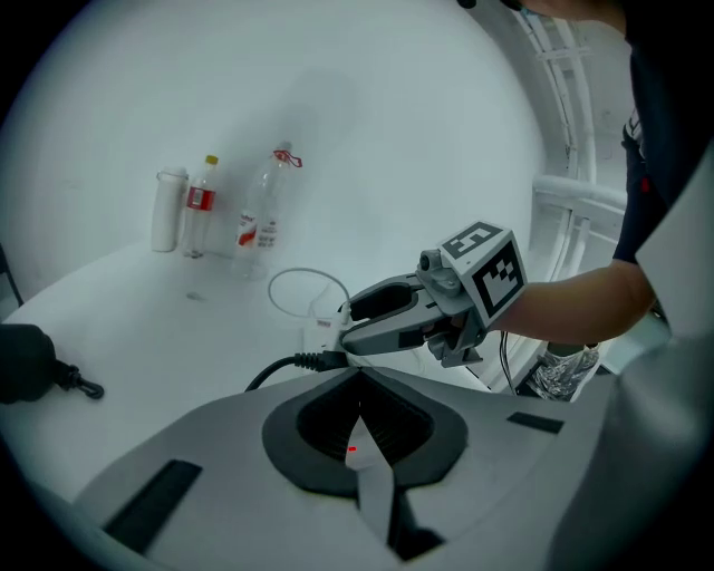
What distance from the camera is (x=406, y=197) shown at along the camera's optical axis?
0.52m

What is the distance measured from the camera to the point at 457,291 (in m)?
0.15

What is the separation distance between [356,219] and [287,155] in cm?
25.2

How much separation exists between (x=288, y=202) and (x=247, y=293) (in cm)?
24.8

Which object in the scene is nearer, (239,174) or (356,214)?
(239,174)

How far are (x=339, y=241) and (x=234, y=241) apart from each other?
288mm

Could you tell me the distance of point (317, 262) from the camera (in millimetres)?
486

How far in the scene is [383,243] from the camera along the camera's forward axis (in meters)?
0.55

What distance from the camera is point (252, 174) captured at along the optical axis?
322 millimetres

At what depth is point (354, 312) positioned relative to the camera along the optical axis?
220mm

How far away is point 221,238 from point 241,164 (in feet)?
0.62

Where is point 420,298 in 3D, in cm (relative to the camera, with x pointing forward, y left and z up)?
(16.7, -6.4, -1.4)

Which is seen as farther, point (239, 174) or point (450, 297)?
point (239, 174)

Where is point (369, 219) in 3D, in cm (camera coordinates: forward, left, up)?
(49.6, -3.8, 20.3)

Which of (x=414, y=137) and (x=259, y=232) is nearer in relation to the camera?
(x=259, y=232)

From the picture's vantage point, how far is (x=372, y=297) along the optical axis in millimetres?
217

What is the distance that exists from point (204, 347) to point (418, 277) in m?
0.28

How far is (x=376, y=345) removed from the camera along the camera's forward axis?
0.15 metres

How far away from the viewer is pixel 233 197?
327 millimetres

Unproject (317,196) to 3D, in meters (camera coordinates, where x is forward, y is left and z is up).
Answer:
(0.410, 0.106, 0.234)

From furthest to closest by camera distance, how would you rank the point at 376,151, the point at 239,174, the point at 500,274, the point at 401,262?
1. the point at 401,262
2. the point at 376,151
3. the point at 239,174
4. the point at 500,274

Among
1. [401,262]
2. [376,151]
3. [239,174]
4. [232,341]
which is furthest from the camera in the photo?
[401,262]

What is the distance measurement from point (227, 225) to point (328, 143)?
1.097ft
